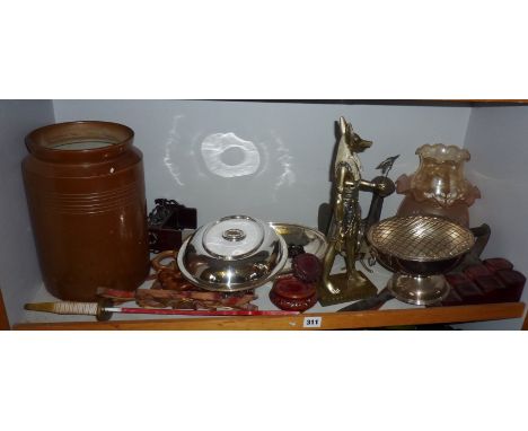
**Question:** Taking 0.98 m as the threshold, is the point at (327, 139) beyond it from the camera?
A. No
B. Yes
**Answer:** B.

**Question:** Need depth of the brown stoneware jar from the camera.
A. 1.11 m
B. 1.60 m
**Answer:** B.

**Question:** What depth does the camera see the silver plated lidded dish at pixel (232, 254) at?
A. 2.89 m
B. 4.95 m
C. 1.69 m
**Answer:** C.

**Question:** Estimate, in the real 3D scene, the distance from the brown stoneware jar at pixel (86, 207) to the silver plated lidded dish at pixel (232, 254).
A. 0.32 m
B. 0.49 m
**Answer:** A.

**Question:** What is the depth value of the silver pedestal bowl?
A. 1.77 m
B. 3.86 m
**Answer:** A.

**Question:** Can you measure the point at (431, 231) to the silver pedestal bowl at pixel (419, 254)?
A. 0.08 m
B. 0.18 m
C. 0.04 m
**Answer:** A.

